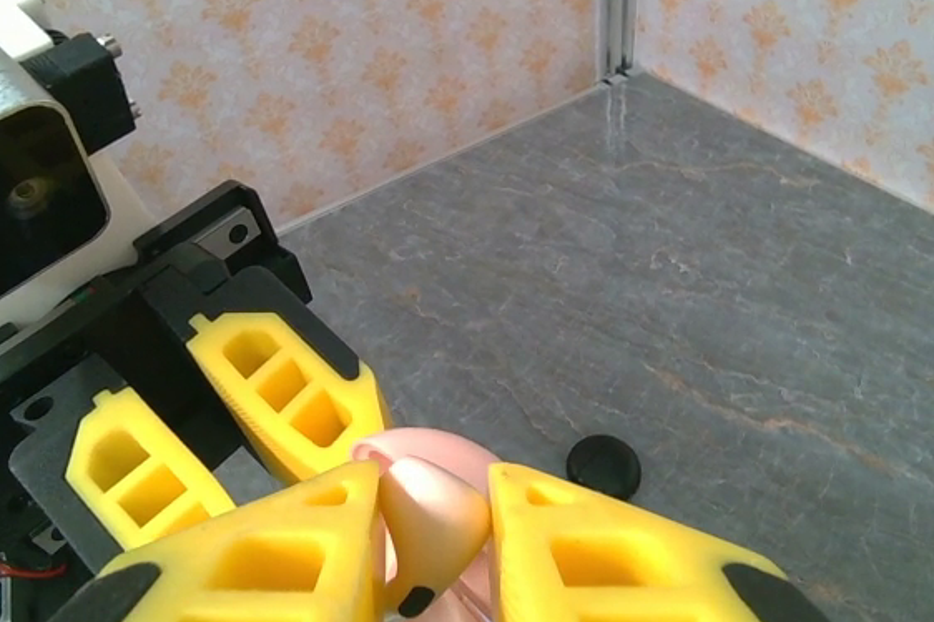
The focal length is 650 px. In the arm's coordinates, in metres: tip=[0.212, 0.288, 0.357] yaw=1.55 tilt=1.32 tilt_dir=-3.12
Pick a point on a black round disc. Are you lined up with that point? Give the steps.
Black round disc: pixel (604, 463)
Spot straight below the gripper: (441, 493)
Gap right in the picture ≈ 0.061 m
Gap up in the picture ≈ 0.190 m
Picture right, in the arm's axes = (cos(yaw), sin(yaw)) = (cos(1.55), sin(1.55)) = (0.021, 1.000)
Picture up, in the arm's axes = (-sin(yaw), cos(yaw)) = (-1.000, 0.021)
Move = gap right * picture right + gap up * picture up = 0.061 * (0.021, 1.000) + 0.190 * (-1.000, 0.021) = (-0.189, 0.065) m
Target = tip + move = (0.212, 0.288) + (-0.189, 0.065) = (0.023, 0.353) m
Length of the move = sqrt((-0.189)^2 + 0.065^2) = 0.200 m
Lined up (within 0.02 m)? 0.200 >= 0.02, so no
